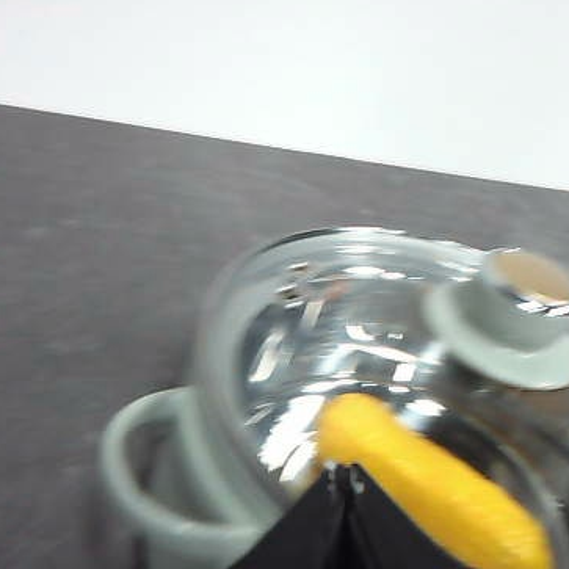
Operator: Quick check: fingertips to the yellow corn, along the approach axis, how far? Tell me briefly.
Robot: Around 17.2 cm forward.
Operator: Before approaching the yellow corn, how far must I move horizontally and vertically to be lined up? Tell me briefly.
Robot: I'd say 4.2 cm right and 10.8 cm down.
